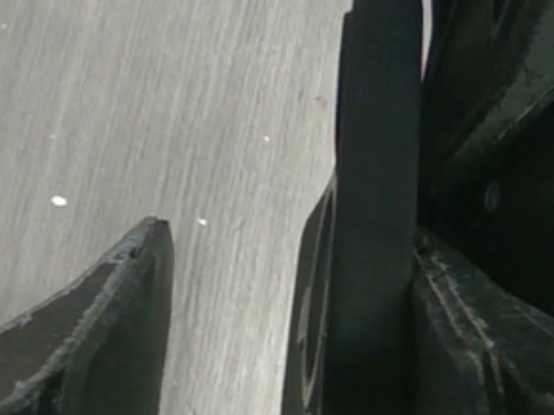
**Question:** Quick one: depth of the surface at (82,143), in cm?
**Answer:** 36.2 centimeters

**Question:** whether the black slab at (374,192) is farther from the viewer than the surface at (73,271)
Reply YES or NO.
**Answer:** NO

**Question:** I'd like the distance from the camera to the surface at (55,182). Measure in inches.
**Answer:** 14.0 inches

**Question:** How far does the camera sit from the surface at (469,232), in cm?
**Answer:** 15.0 centimeters

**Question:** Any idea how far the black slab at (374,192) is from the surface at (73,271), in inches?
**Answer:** 9.9 inches

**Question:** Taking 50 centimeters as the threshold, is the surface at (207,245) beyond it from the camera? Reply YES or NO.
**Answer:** NO

